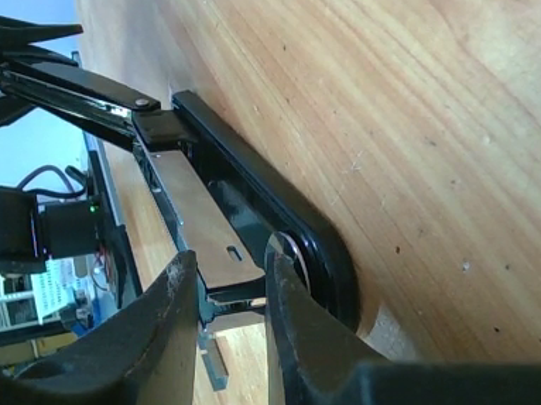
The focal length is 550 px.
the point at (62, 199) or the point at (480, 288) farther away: The point at (62, 199).
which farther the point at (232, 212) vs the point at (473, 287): The point at (232, 212).
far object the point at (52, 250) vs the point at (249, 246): The point at (52, 250).
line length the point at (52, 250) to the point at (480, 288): 55.5 cm.
